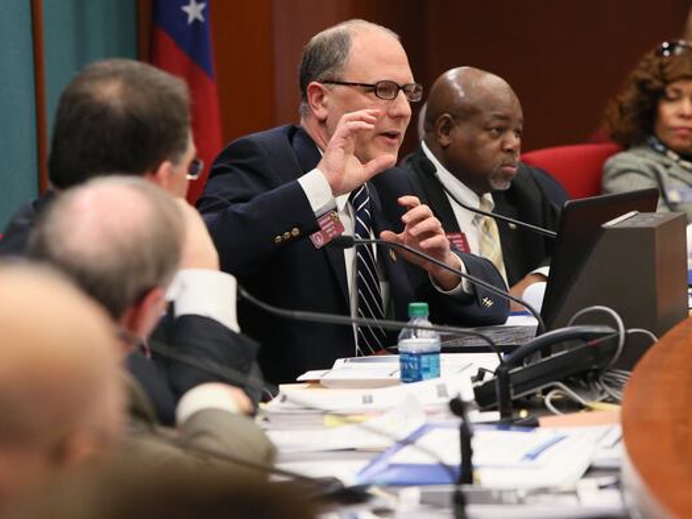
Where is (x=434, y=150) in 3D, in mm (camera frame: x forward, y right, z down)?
(8259, 285, -351)

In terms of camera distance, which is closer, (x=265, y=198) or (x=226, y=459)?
(x=226, y=459)

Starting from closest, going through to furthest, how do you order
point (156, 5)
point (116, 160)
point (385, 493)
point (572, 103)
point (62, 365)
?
point (62, 365) < point (385, 493) < point (116, 160) < point (156, 5) < point (572, 103)

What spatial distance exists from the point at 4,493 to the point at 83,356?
9 cm

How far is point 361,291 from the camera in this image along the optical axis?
5982 millimetres

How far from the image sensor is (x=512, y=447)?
3457 mm

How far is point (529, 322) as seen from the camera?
6.21 metres

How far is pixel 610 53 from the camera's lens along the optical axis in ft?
47.1

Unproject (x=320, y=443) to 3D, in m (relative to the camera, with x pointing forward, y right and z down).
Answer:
(3.68, -0.04, 0.26)

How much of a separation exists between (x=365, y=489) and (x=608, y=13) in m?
11.5

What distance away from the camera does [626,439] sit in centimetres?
262

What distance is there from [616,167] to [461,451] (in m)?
6.65

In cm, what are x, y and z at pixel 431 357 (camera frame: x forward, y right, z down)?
(456, 15, 18)

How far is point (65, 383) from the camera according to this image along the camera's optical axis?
141 centimetres

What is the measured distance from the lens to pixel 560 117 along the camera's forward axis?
14533 mm

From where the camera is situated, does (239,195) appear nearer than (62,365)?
No

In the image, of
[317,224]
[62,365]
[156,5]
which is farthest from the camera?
[156,5]

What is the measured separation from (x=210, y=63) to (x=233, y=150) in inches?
132

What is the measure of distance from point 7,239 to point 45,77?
4.74m

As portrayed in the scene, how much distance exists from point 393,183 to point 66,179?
9.88 feet

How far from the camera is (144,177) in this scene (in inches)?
145

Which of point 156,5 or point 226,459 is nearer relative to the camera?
point 226,459

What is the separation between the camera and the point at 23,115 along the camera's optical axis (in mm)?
7995
